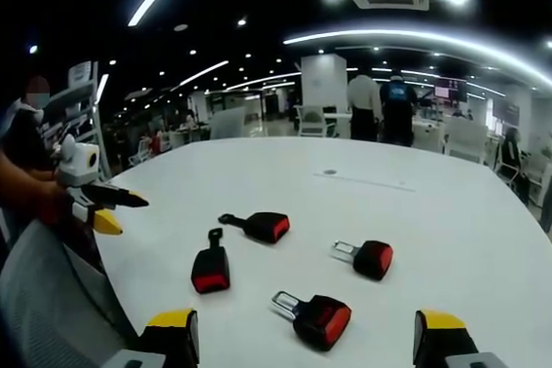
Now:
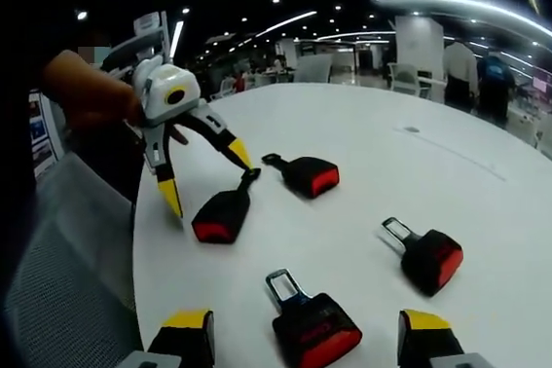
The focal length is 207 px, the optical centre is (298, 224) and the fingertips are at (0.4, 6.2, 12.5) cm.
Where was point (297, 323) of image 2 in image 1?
[308, 317]
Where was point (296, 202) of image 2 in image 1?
[262, 248]
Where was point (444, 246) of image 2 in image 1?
[378, 248]
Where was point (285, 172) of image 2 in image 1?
[245, 227]
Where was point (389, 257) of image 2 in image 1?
[344, 266]
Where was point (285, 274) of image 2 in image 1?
[283, 292]
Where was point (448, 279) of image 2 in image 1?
[388, 267]
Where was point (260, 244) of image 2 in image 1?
[250, 283]
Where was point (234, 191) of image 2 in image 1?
[209, 249]
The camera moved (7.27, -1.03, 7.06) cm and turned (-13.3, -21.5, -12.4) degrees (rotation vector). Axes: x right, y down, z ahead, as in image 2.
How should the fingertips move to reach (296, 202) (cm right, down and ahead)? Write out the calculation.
Same point in image 1: (262, 248)
Lens distortion: small
Corrected for the turn = (262, 248) rotated by (13.3, 21.5, 12.4) degrees = (341, 200)
Disparity in x = 341 - 296 = 45 px
Pixels from centre = 341 - 298 = 43 px
Depth = (focal length * move right - pixels from centre * move ahead) / disparity = (207 * 7.27 - 43 * 7.06) / 45 = (1504.89 - 303.58) / 45 = 1201.31 / 45 = 26.7 cm
Right of the camera = (x - centre x) * depth / focal length = (296 - 298) * 26.7 / 207 = -0.3 cm
Down from the camera = (y - centre y) * depth / focal length = (202 - 224) * 26.7 / 207 = -2.8 cm
Offset = (right, down, depth) - fingertips = (-0.3, -2.8, 26.7) - (0.4, 6.2, 12.5) = (-0.7, -9.0, 14.2) cm
Between the fingers? no
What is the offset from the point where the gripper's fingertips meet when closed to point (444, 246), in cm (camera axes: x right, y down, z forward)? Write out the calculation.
Same point in image 1: (378, 248)
Lens distortion: too large to triangulate
Depth by eye: about 14.8 cm
Right of the camera: about 12.8 cm
Down from the camera: about 2.0 cm
Offset = (right, down, depth) - fingertips = (12.8, 2.0, 14.8) - (0.4, 6.2, 12.5) = (12.4, -4.2, 2.3) cm
Between the fingers? no
